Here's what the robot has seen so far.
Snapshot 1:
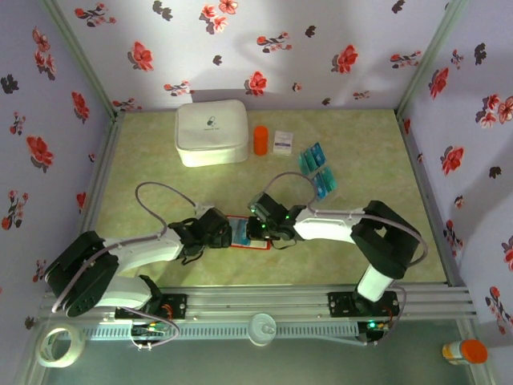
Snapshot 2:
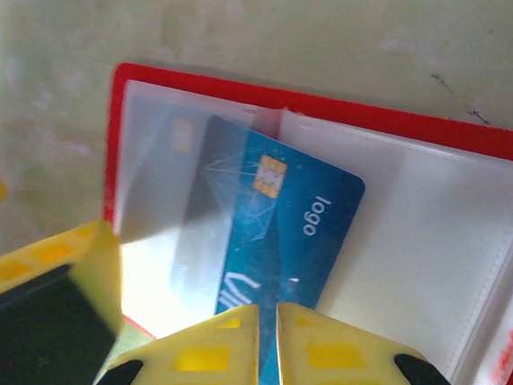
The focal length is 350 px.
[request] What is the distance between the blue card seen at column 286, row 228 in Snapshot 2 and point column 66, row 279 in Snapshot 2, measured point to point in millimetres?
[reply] The 3D distance between the blue card seen at column 286, row 228 in Snapshot 2 and point column 66, row 279 in Snapshot 2 comes to 66 mm.
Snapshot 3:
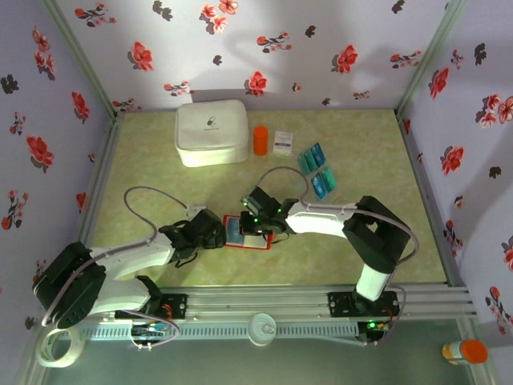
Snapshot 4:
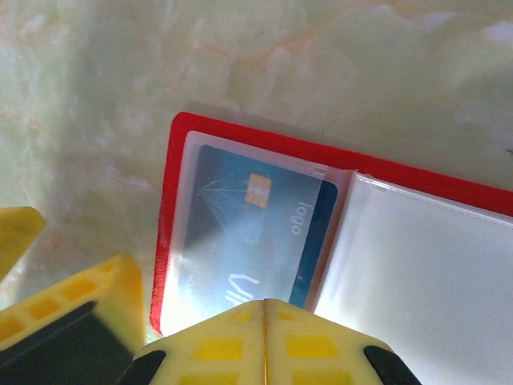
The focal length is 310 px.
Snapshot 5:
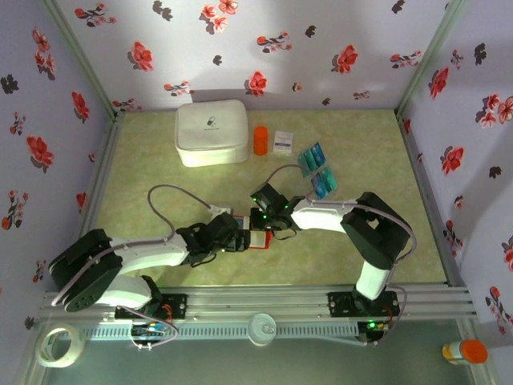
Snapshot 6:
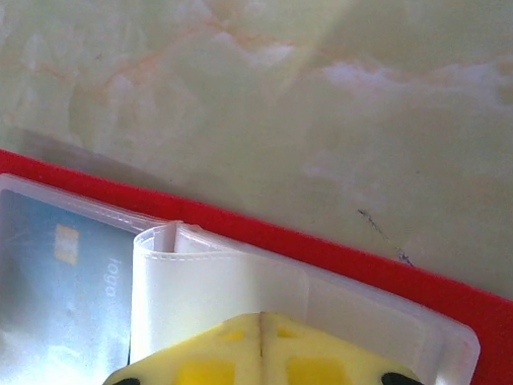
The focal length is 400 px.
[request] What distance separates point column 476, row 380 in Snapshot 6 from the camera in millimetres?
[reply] Point column 476, row 380 in Snapshot 6 has a depth from the camera of 82 mm.
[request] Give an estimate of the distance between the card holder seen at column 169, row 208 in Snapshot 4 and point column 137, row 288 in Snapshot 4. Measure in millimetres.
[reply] The Euclidean distance from the card holder seen at column 169, row 208 in Snapshot 4 to point column 137, row 288 in Snapshot 4 measures 36 mm.
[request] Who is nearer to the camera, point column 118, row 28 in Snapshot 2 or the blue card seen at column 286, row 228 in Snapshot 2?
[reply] Out of point column 118, row 28 in Snapshot 2 and the blue card seen at column 286, row 228 in Snapshot 2, closest to the camera is the blue card seen at column 286, row 228 in Snapshot 2.
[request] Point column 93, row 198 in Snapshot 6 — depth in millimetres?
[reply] Looking through the camera, point column 93, row 198 in Snapshot 6 is about 113 mm away.
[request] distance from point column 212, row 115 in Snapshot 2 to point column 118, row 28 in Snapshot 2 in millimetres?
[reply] The real-world distance between point column 212, row 115 in Snapshot 2 and point column 118, row 28 in Snapshot 2 is approximately 61 mm.
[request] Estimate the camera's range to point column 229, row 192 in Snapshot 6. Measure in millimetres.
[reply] The distance between the lens and point column 229, row 192 in Snapshot 6 is 104 mm.
